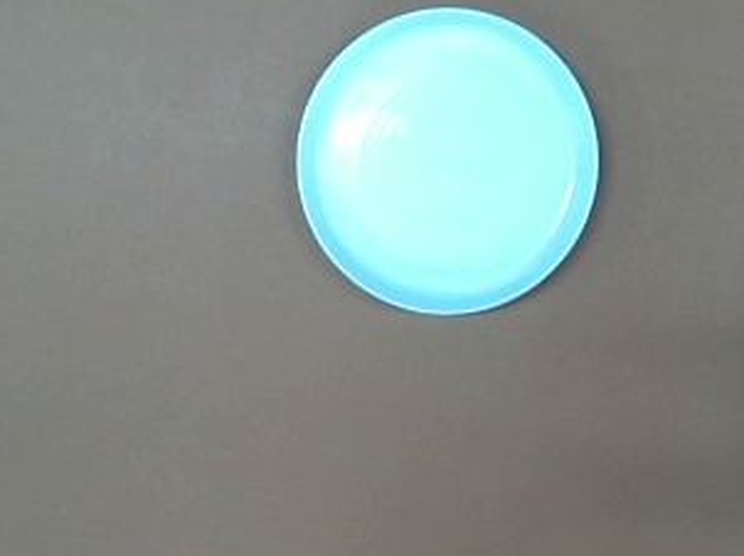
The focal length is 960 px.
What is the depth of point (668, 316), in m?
0.611
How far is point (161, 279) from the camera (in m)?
0.623
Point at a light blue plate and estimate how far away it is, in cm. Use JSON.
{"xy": [449, 146], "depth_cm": 59.4}
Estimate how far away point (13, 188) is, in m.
0.618
